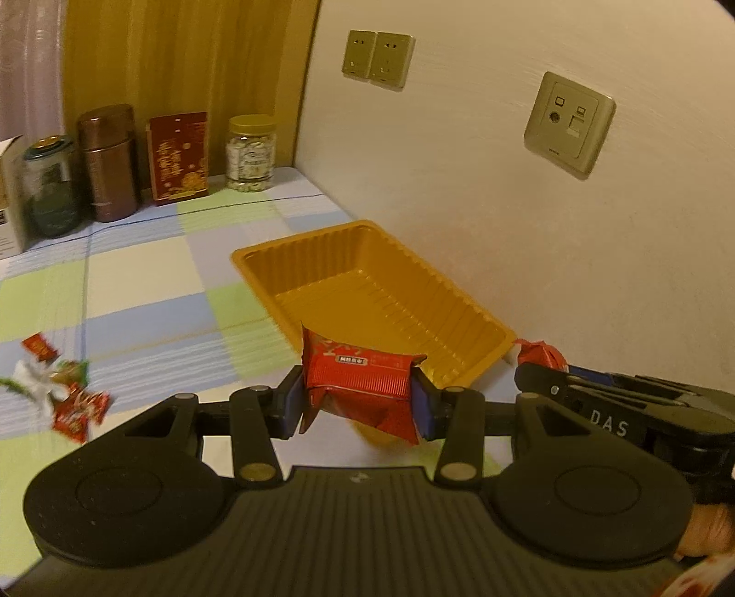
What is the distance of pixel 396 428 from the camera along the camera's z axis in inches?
5.43

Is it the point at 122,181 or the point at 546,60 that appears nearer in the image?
the point at 546,60

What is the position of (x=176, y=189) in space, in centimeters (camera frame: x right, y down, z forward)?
(-33.1, -18.4, 54.9)

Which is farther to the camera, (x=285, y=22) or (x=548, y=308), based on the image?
(x=285, y=22)

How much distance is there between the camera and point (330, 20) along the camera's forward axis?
0.53m

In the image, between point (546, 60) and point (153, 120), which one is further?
point (153, 120)

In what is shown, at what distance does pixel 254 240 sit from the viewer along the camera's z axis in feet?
1.69

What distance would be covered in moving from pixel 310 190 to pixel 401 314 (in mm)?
368

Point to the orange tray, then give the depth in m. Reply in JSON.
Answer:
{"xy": [368, 294], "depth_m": 0.466}

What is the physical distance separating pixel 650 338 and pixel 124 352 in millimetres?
557

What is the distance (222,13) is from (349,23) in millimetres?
243

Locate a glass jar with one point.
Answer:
[48, 186]

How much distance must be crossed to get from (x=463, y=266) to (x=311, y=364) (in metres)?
0.35

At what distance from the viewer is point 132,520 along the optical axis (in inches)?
1.56

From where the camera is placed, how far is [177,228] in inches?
19.92

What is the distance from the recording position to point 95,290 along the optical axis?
371mm

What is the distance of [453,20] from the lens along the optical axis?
331 mm

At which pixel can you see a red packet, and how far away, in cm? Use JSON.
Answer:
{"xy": [361, 384], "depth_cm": 13.3}

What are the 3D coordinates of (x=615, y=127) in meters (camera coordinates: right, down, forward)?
(0.245, -0.155, 0.231)

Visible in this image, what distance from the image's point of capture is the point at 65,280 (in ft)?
1.21

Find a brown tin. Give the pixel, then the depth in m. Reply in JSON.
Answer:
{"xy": [108, 161], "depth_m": 0.432}

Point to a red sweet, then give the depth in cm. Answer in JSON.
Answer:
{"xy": [535, 354], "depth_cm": 19.6}

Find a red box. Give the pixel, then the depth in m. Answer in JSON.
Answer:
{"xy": [178, 156], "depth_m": 0.513}
